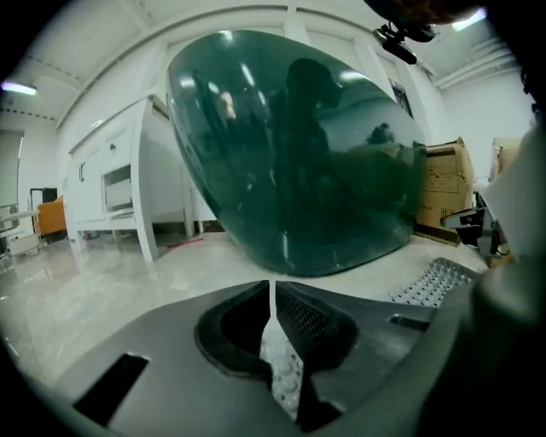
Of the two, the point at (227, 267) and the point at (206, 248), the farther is the point at (206, 248).
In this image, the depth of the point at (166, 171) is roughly 58.2 centimeters.
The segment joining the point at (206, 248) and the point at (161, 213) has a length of 32.6 centimeters.
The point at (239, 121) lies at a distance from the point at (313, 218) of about 24.2 centimeters.
